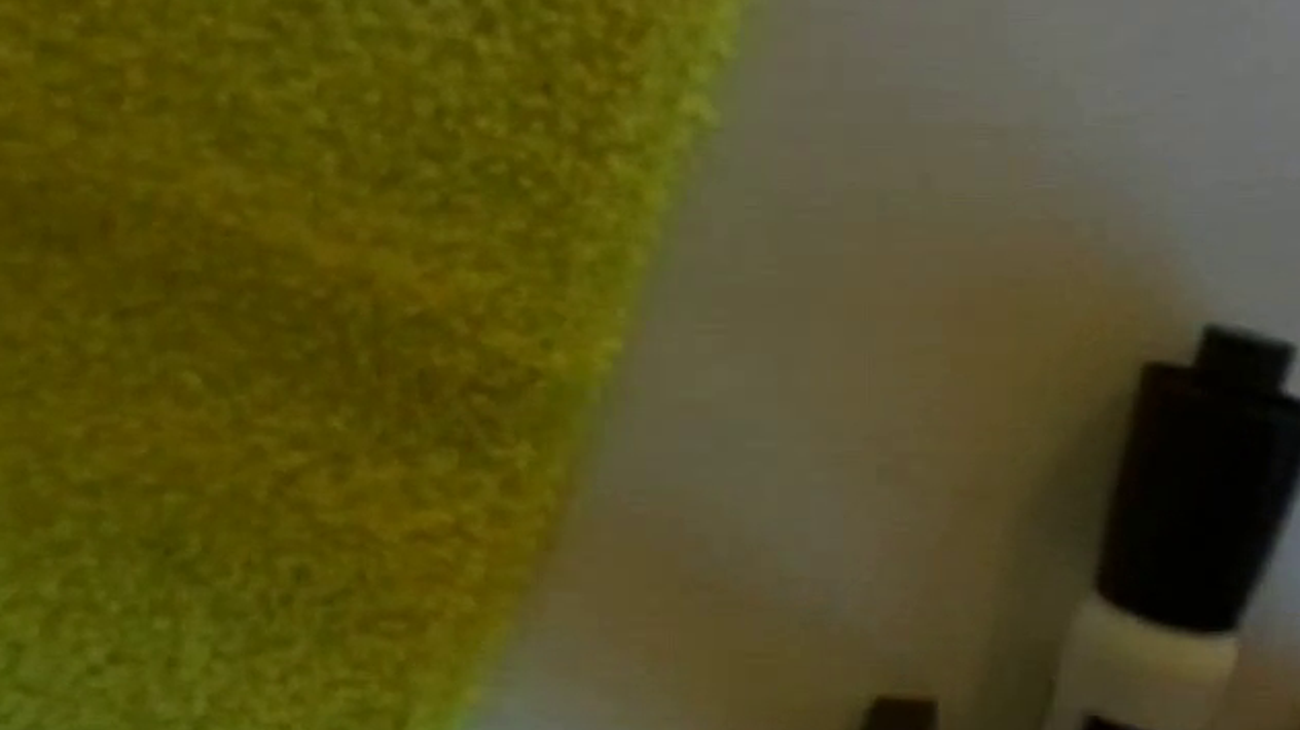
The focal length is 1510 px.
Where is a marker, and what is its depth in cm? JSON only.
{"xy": [1222, 436], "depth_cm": 14.4}
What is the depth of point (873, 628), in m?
0.162
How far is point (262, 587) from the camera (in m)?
0.154
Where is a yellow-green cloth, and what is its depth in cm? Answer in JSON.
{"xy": [107, 149], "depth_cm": 14.0}
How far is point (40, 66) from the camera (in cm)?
13.8
